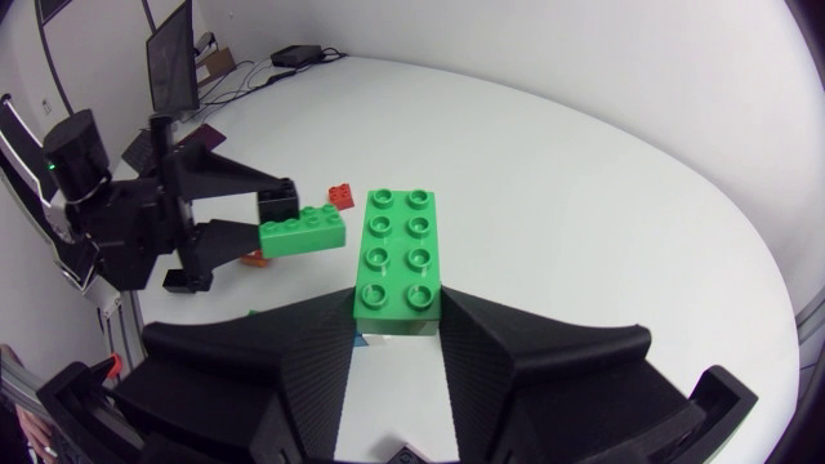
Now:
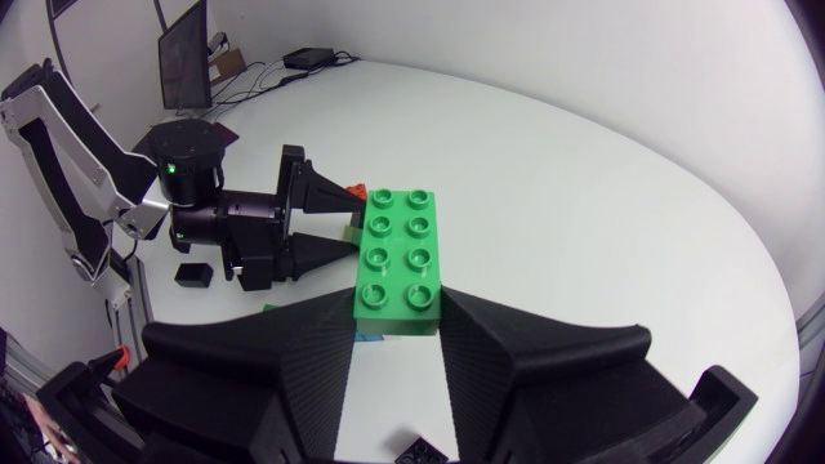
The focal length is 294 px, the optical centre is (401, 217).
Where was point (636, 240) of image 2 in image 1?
[632, 236]
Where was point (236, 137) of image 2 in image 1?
[223, 138]
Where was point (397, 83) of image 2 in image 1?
[386, 78]
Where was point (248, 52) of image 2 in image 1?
[237, 51]
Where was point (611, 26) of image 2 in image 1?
[604, 17]
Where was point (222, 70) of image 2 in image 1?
[211, 70]
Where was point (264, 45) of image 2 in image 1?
[253, 44]
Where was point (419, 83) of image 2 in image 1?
[408, 78]
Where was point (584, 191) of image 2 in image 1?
[578, 186]
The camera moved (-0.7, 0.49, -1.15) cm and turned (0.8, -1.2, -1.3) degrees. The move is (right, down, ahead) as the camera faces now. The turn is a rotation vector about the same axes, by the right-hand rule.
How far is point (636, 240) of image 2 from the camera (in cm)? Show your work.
Same point in image 1: (632, 236)
Lens distortion: too large to triangulate
Depth by eye ≈ 31.7 cm
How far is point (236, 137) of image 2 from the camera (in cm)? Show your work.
Same point in image 1: (223, 138)
Lens distortion: too large to triangulate
Depth by eye ≈ 66.9 cm
